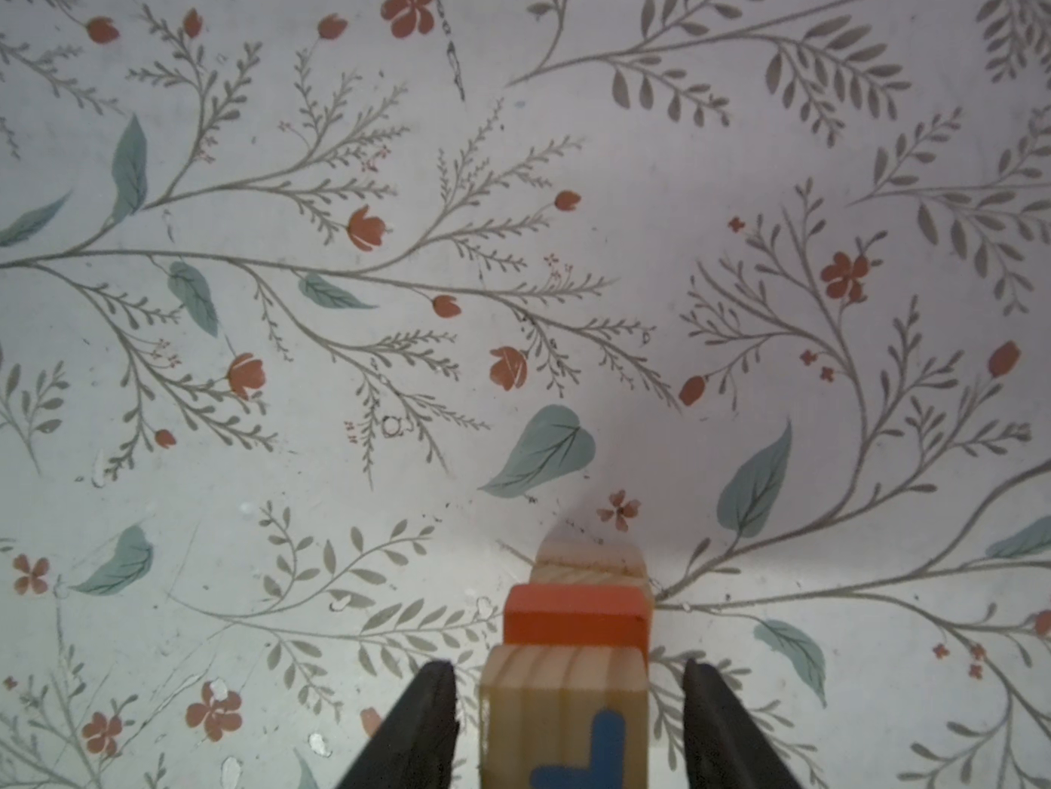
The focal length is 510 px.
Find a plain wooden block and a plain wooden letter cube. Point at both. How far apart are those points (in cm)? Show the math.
Plain wooden block: at (589, 564), depth ≈ 13.3 cm
Plain wooden letter cube: at (563, 756), depth ≈ 8.5 cm
Difference in the image plane ≈ 1.8 cm
Depth difference = 13.3 − 8.5 = 4.8 cm
Distance = √(difference in the image plane² + depth difference²) = √(1.8² + 4.8²) = 5.1 cm
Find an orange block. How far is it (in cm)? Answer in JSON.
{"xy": [577, 618], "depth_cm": 10.0}
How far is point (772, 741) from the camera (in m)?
0.143
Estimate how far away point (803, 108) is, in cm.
14.1
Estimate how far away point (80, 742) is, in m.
0.153
